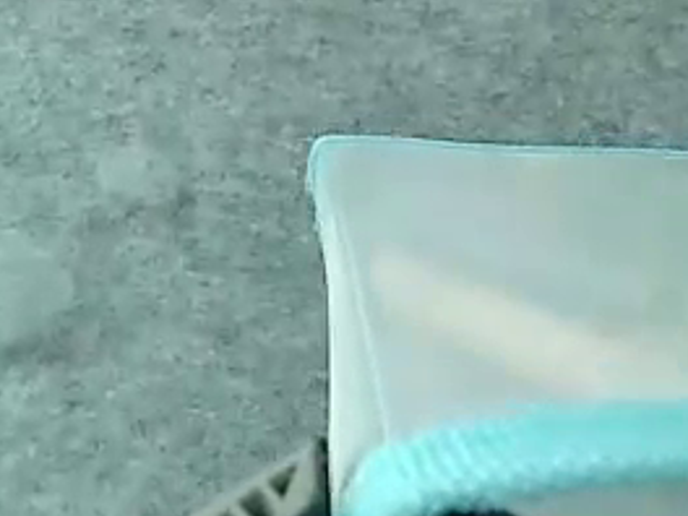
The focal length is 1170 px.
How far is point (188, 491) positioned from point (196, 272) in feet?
0.173

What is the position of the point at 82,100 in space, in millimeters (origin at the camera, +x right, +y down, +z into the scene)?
(-64, -39, 303)

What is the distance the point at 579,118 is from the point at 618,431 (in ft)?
0.617

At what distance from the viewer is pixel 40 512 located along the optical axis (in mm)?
248

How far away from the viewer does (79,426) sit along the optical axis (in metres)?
0.257

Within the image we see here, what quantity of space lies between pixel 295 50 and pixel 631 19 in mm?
87

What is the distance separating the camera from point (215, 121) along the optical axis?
29.6 cm

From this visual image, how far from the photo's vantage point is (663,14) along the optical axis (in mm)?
302

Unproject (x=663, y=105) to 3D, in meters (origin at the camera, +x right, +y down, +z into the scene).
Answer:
(0.079, -0.038, 0.287)

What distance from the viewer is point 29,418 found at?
0.259m

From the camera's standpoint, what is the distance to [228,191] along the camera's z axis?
0.285 metres

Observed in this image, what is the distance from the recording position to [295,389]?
257mm

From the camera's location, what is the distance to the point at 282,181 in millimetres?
285

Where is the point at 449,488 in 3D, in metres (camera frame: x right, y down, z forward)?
(0.010, 0.021, 0.108)

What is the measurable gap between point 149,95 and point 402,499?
21.0 centimetres

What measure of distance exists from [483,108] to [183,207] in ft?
0.252

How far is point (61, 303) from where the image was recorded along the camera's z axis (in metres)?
0.273
